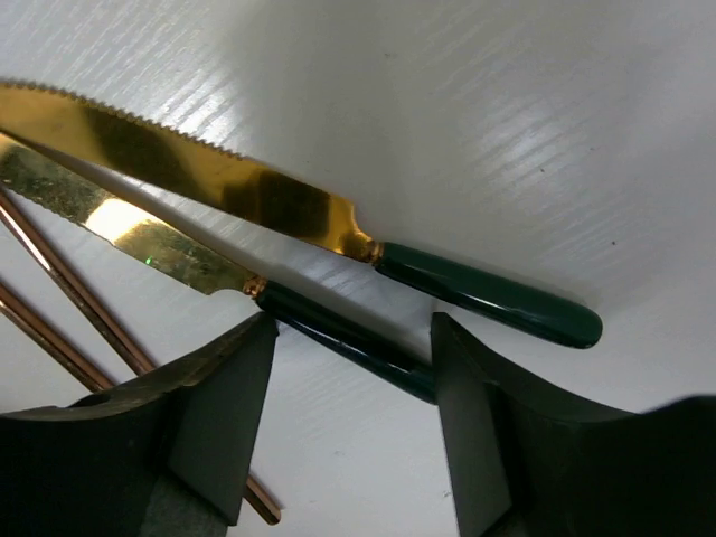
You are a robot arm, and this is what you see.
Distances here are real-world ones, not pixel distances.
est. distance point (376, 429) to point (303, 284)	7.7 centimeters
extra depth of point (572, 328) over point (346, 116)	2.9 centimeters
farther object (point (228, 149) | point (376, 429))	point (376, 429)
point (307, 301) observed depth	14.3 centimeters
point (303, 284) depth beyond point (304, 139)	2.5 centimeters
